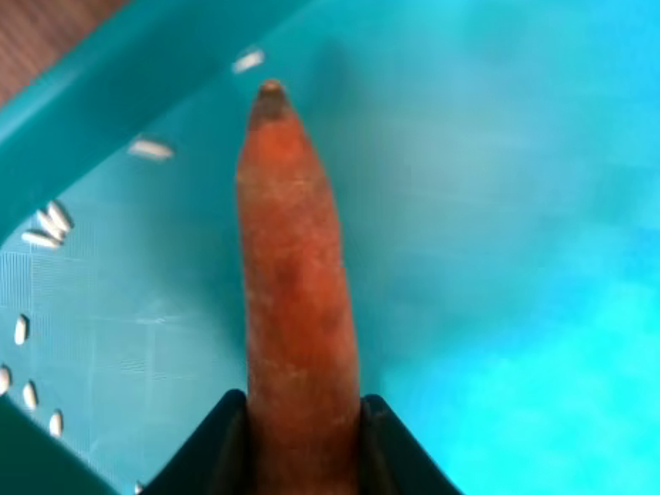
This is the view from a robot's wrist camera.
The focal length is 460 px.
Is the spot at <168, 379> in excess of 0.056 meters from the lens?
Yes.
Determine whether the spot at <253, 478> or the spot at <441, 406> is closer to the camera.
spot at <253, 478>
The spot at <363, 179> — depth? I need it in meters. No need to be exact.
0.09
